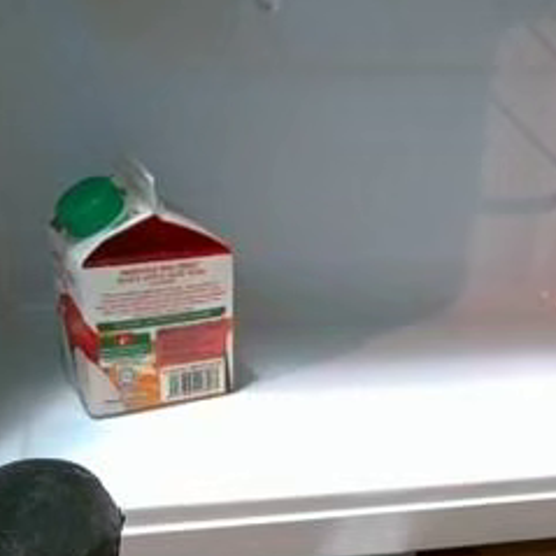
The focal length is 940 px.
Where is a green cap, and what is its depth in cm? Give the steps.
Location: (91, 205)
Endpoints: (62, 230), (116, 186)
Apparent size = sqrt((116 - 62)^2 + (230 - 186)^2) = 70 px
Real size ≈ 3.0 cm
Distance from the camera = focal length * real size / apparent size = 940 * 3.0 / 70 = 40.3 cm
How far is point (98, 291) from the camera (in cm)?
39.3
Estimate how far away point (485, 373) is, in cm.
48.0
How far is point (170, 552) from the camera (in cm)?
37.1
